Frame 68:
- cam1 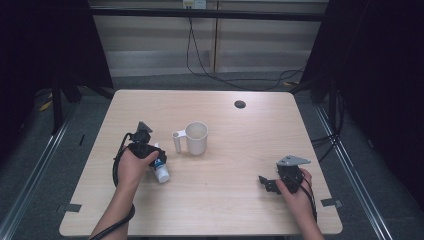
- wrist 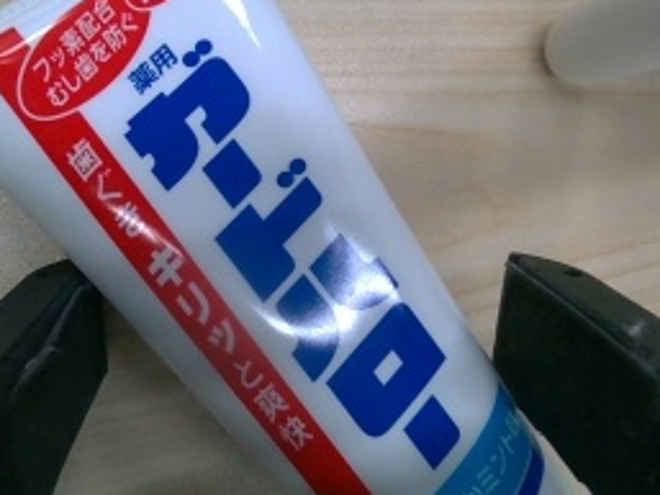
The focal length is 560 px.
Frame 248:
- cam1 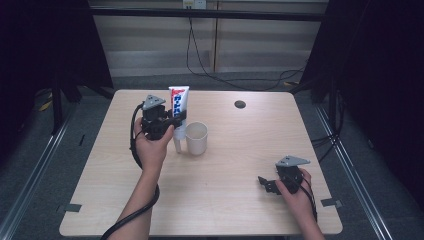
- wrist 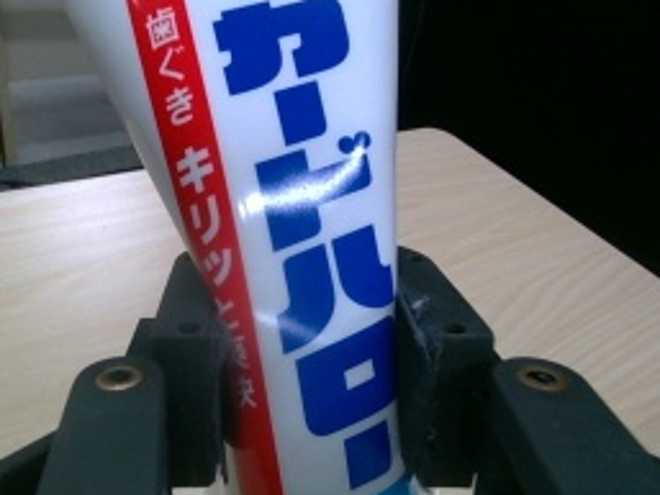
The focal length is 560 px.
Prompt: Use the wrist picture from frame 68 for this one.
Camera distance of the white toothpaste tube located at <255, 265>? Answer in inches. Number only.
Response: 3

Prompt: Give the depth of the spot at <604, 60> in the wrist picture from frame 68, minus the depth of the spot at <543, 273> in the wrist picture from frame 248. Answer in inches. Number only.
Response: -14

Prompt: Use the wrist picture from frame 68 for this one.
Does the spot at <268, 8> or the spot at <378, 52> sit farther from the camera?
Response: spot at <378, 52>

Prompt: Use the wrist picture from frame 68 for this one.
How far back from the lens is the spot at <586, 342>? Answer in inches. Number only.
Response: 3

